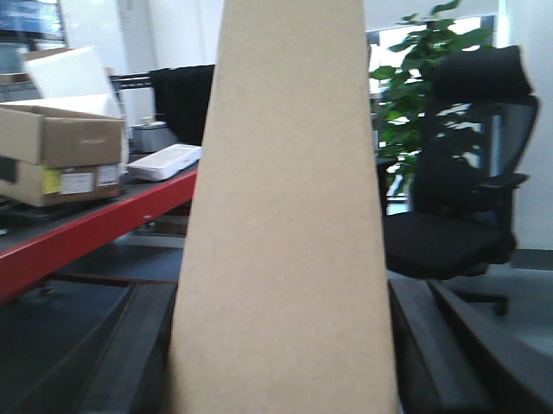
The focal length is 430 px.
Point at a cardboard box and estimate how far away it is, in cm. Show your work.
Location: (285, 216)
Opposite edges: (192, 207), (379, 207)
Span in the image = 379 - 192 = 187 px
True span ≈ 4.3 cm
Depth = focal length × true span / span in the image = 430 × 4.3 / 187 = 9.9 cm
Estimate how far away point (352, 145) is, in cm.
9.9
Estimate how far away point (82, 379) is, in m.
0.07
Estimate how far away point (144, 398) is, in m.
0.07
